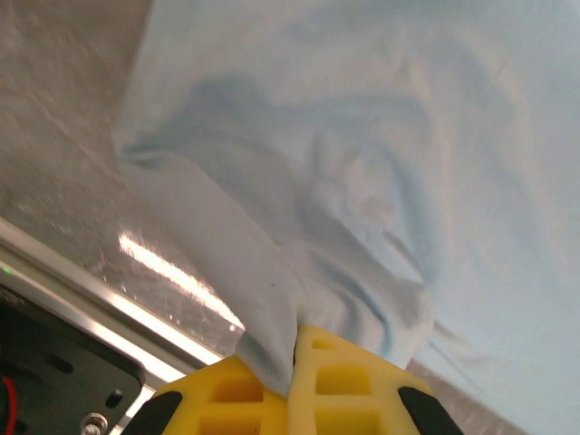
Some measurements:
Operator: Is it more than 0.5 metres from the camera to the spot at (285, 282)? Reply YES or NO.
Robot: NO
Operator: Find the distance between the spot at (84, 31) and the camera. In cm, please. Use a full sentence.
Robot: The spot at (84, 31) appears at a camera distance of 16.9 centimetres.
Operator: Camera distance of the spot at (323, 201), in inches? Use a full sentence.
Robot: Measured from the camera, the spot at (323, 201) is 7.8 inches away.
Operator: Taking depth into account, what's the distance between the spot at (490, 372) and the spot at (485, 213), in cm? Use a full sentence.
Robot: Between the spot at (490, 372) and the spot at (485, 213), the distance is 10.8 centimetres.
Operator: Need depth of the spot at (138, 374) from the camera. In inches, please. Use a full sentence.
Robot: In camera coordinates, the spot at (138, 374) has a depth of 7.8 inches.
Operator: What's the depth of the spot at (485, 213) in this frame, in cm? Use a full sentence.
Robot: The estimated depth of the spot at (485, 213) from the camera is 21.7 centimetres.
